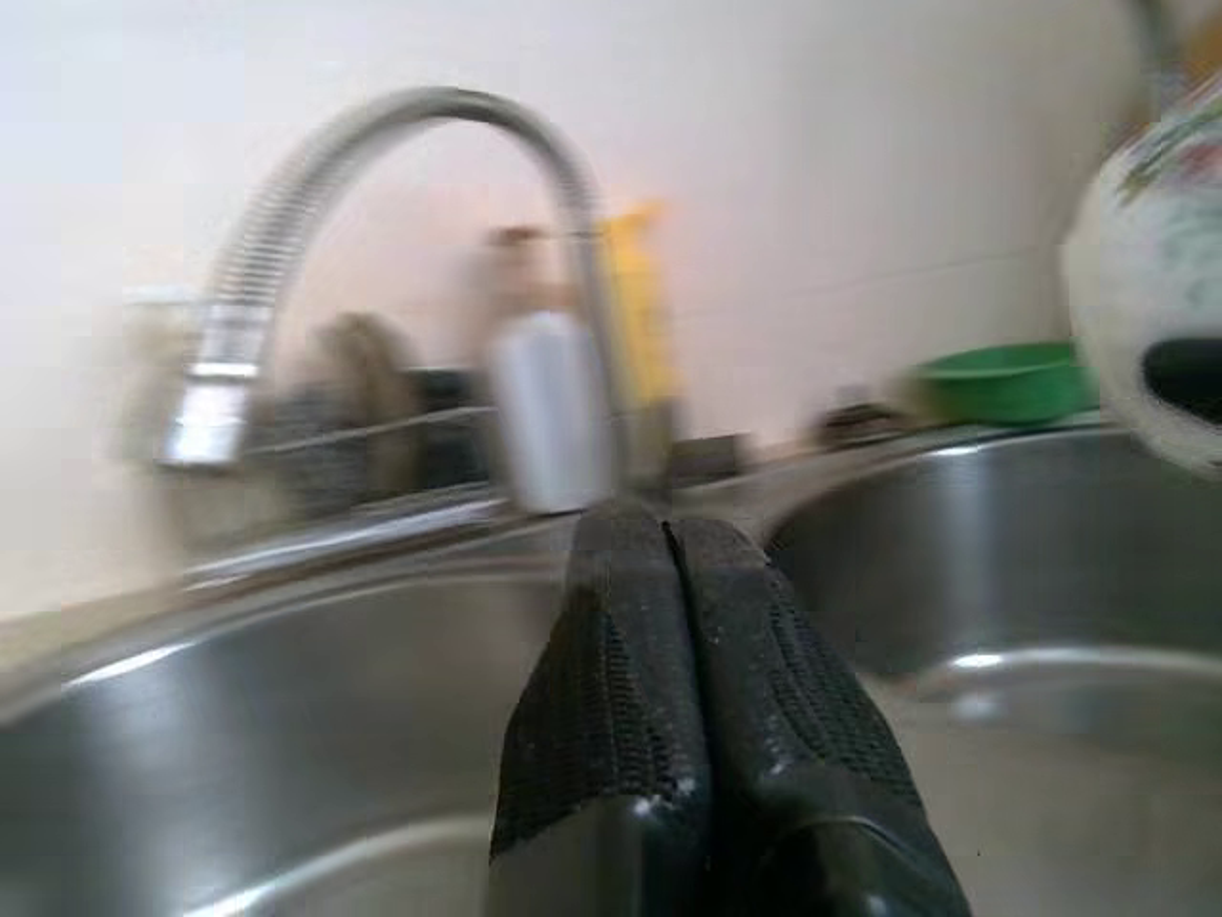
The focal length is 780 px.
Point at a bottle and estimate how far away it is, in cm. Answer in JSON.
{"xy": [548, 400], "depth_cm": 50.0}
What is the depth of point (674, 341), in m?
0.581
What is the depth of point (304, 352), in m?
0.518
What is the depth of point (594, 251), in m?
0.442
